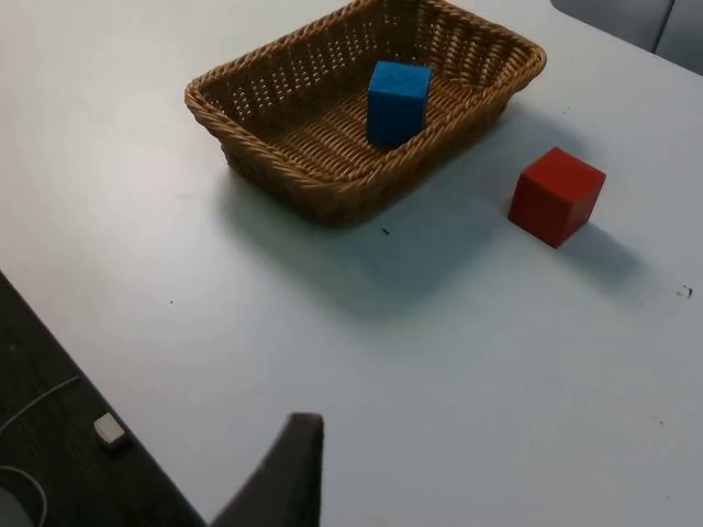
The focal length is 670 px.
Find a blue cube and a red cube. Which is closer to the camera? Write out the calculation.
Blue cube: at (395, 102), depth ≈ 57.1 cm
Red cube: at (556, 195), depth ≈ 51.2 cm
Comparison: 51.2 < 57.1
Closer to the camera: red cube
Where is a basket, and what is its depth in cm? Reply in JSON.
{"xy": [288, 166], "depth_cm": 49.2}
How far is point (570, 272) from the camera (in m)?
0.53
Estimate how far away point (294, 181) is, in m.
0.49
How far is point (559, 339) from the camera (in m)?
0.48
